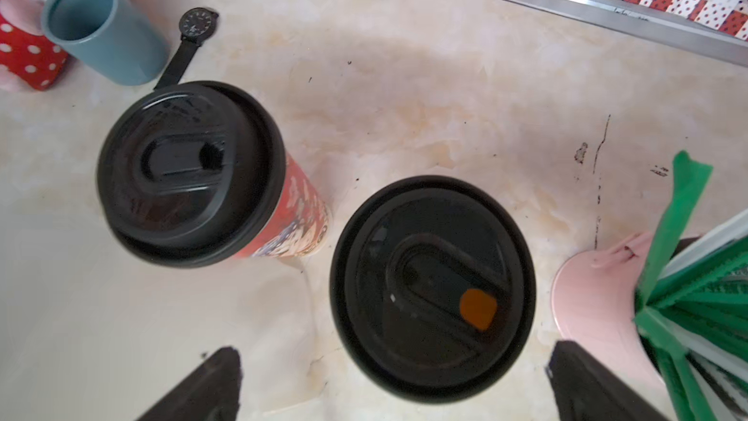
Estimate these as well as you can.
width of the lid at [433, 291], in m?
Around 0.086 m.
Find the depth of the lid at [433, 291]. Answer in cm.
Around 13.0 cm.
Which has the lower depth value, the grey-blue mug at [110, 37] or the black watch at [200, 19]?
The grey-blue mug.
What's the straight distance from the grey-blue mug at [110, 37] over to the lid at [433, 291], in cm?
Around 38.9 cm.
